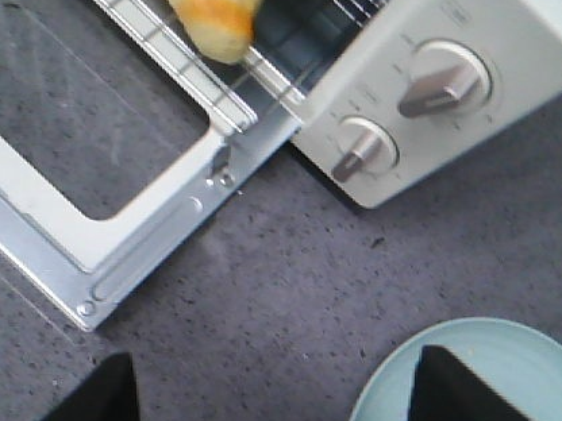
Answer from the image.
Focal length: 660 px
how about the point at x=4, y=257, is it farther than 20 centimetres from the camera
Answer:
yes
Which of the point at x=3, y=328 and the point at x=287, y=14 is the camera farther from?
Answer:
the point at x=287, y=14
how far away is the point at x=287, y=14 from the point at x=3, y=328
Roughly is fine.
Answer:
24 centimetres
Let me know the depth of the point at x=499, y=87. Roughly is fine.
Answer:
26 centimetres
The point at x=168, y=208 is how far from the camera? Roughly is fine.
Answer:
34 centimetres
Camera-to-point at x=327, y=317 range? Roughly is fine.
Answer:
39 centimetres
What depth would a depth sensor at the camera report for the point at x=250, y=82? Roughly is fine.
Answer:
38 centimetres
